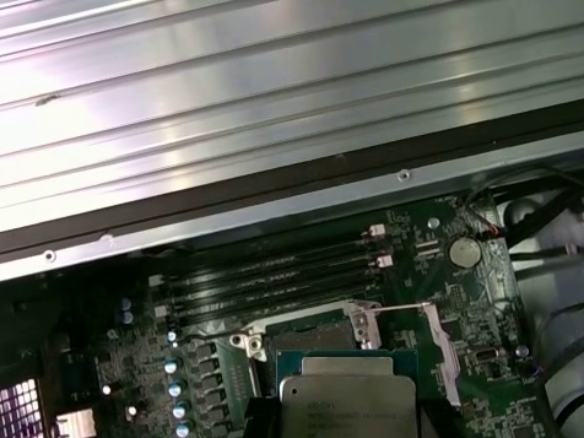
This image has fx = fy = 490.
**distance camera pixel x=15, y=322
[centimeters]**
The camera is 25.2 cm from pixel x=15, y=322.

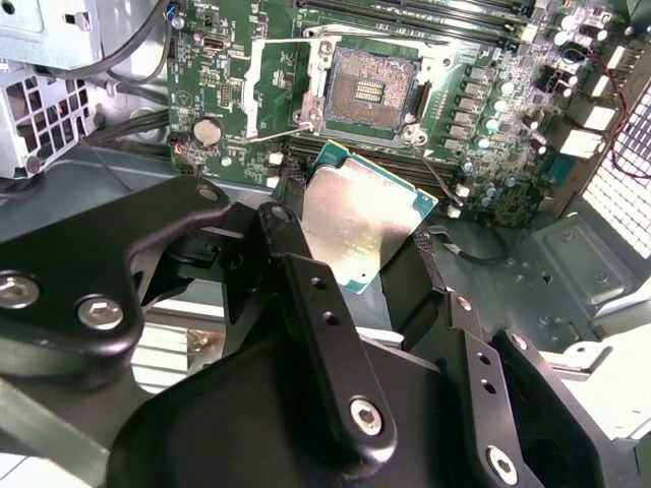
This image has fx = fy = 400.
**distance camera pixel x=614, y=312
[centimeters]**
The camera is 22.2 cm from pixel x=614, y=312.

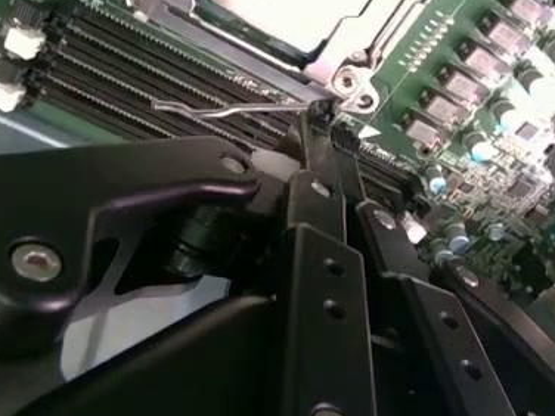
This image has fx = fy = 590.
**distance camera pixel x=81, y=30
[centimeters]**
The camera is 18.1 cm from pixel x=81, y=30.

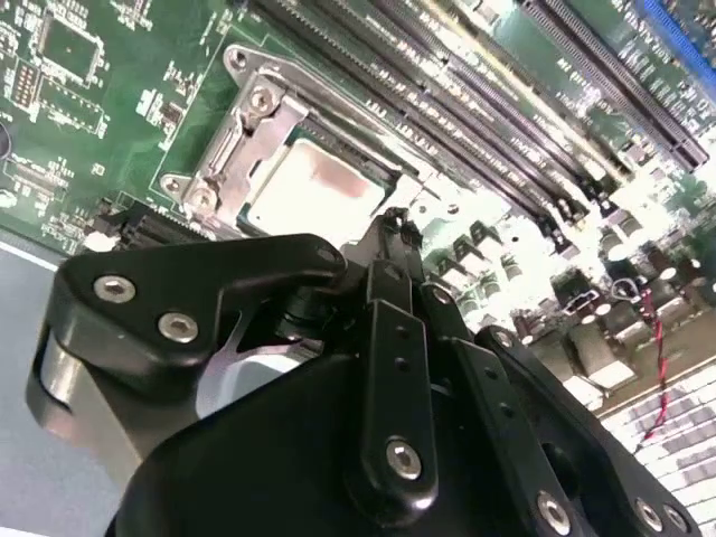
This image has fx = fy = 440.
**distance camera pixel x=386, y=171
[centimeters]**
The camera is 16.4 cm from pixel x=386, y=171.

